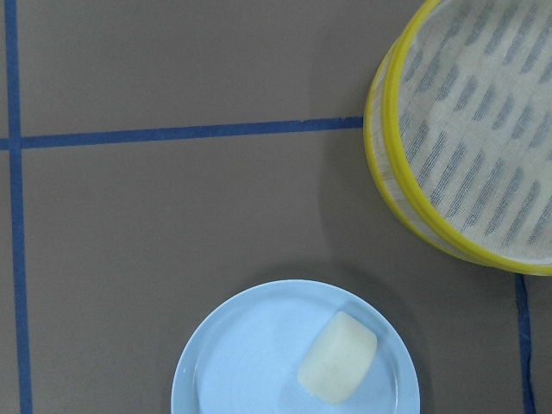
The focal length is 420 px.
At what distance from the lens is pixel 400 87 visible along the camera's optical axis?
0.949 feet

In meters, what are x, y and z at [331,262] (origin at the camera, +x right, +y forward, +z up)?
(0.015, 0.323, -0.043)

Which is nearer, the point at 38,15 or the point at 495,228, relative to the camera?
the point at 495,228

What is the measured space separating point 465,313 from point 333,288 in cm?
10.5

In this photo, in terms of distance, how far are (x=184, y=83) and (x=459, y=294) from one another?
0.270 m

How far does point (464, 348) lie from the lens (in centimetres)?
32.2

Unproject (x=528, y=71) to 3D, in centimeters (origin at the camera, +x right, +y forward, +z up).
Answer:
(15.5, 30.1, 9.7)

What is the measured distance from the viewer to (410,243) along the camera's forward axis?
325mm

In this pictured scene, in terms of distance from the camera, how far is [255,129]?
0.328m

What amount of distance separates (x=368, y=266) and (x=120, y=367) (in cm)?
20.8

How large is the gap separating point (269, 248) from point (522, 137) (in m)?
0.202

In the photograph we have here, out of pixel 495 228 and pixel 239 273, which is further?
pixel 239 273

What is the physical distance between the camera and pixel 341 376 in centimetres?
30.1

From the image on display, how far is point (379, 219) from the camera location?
325 millimetres

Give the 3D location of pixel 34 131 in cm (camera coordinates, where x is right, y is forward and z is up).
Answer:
(-21.8, 32.9, 5.9)

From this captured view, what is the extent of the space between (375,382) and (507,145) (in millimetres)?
198

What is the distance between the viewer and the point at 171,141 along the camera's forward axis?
32.9cm

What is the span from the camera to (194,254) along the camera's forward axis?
0.325m

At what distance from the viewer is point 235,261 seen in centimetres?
32.4

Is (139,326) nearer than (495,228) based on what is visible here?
No

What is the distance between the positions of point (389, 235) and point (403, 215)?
36mm
